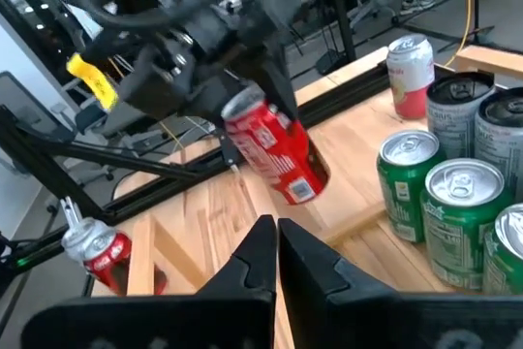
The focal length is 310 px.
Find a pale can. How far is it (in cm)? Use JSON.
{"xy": [409, 57], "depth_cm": 46.9}
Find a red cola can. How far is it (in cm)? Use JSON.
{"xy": [269, 137], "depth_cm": 29.0}
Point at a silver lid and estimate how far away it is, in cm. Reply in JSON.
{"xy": [465, 182], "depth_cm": 25.3}
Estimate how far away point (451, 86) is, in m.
0.30
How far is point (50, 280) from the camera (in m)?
2.09
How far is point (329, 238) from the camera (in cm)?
40.8
